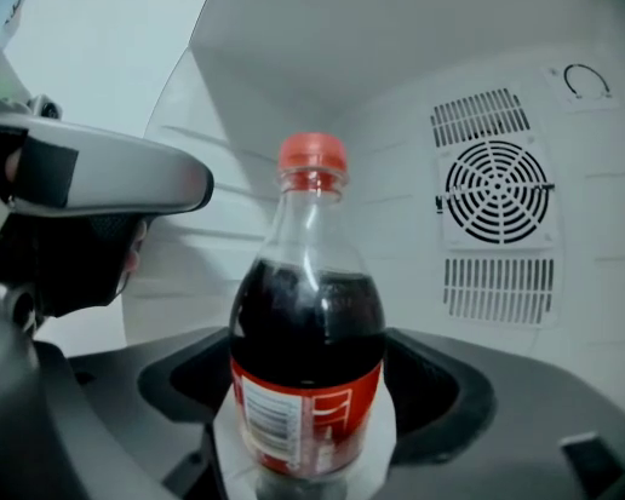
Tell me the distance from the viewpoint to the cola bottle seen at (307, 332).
approx. 78 mm

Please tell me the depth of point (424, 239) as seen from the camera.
approx. 147 mm

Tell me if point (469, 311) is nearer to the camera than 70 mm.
no

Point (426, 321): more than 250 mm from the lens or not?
no

